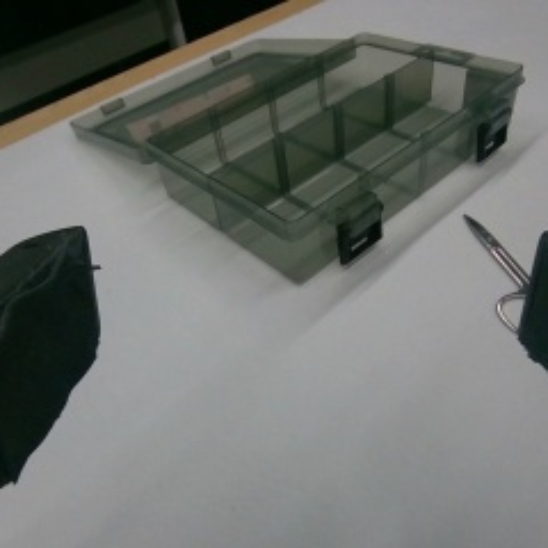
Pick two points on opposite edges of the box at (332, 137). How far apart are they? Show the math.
Physical size ≈ 21.8 cm
Edges: (184, 202), (504, 62)
Apparent size = √((504 - 184)² + (202 - 62)²) = 349 px
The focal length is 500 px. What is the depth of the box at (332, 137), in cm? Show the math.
Distance = focal length × physical size / apparent size = 500 × 21.8 / 349 = 31.2 cm
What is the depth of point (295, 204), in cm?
29.6
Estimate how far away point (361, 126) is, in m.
0.324
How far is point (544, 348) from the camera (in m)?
0.090
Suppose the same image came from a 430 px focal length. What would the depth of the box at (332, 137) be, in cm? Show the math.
Distance = focal length × physical size / apparent size = 430 × 21.8 / 349 = 26.9 cm
